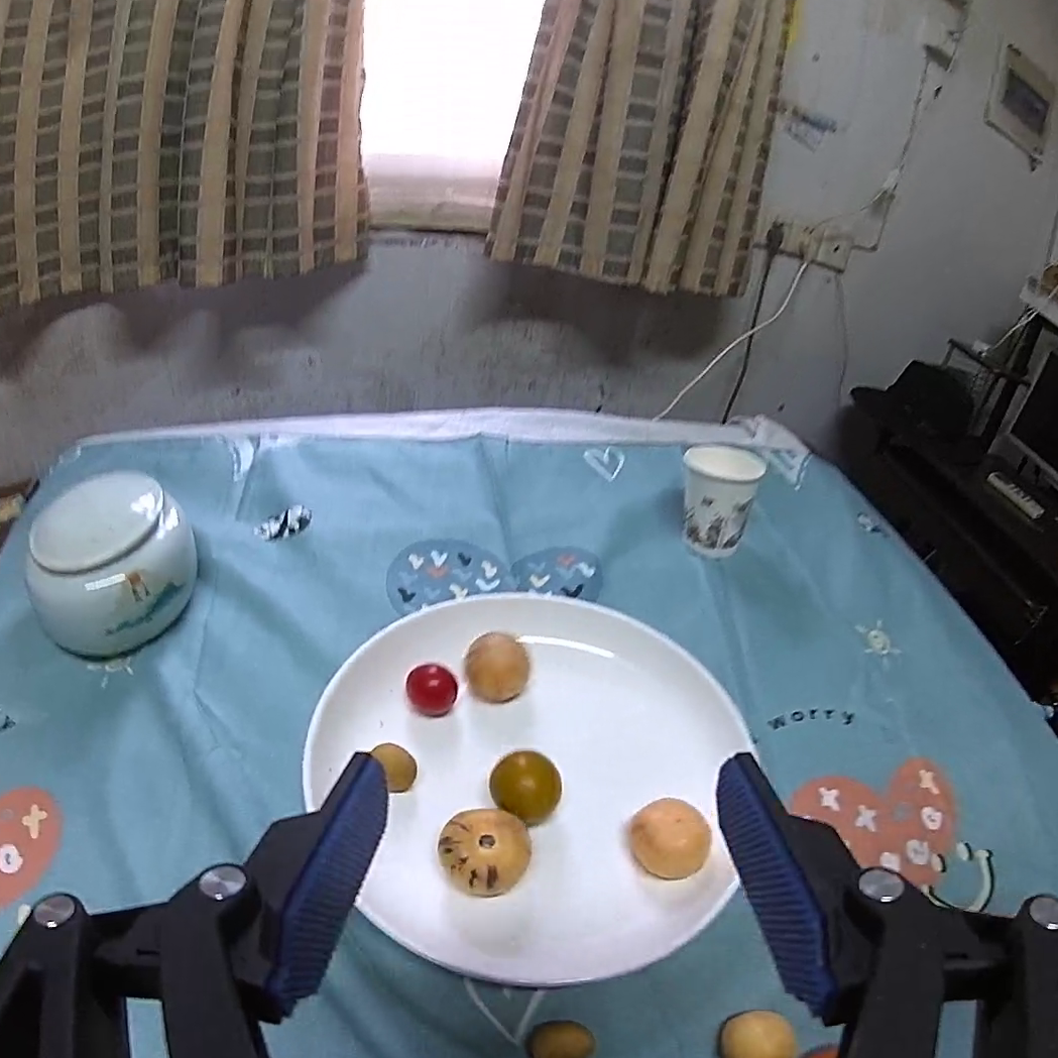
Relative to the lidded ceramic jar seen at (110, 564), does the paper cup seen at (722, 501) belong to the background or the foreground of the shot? the background
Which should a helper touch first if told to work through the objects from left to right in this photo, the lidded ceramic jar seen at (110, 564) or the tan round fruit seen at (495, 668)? the lidded ceramic jar
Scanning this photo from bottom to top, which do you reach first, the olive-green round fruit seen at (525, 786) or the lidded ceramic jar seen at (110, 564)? the olive-green round fruit
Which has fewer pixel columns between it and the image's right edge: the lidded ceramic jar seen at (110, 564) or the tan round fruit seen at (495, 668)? the tan round fruit
